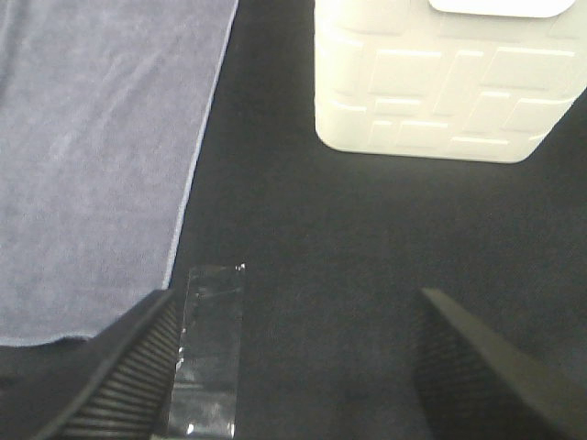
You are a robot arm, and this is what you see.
For the gripper to line up with the white bin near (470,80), what vertical move in the end effector's frame is needed in inches? Leave out the unit. Use signs: + is down.
=> -1.4
How far does the white bin lie from the point of view of this shot in inches? Leave out the unit.
=> 14.1
In order to align with the white bin, should the arm translate left or right?
=> right
